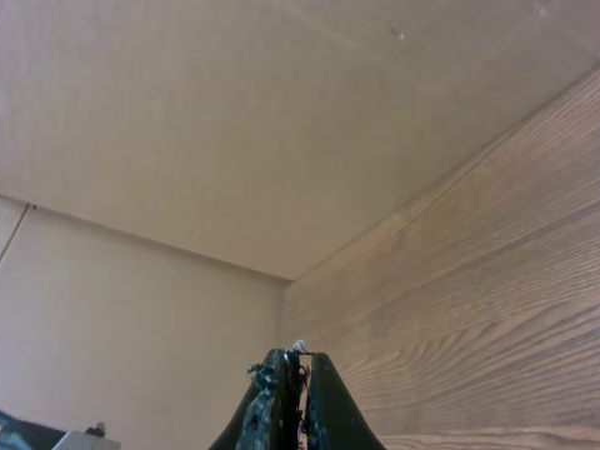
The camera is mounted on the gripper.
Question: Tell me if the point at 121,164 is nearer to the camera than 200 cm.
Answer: yes

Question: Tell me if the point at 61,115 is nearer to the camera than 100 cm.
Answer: yes

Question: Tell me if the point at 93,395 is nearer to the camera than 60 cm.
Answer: no

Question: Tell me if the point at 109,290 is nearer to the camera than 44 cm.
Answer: no

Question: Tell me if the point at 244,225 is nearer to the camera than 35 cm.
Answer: no

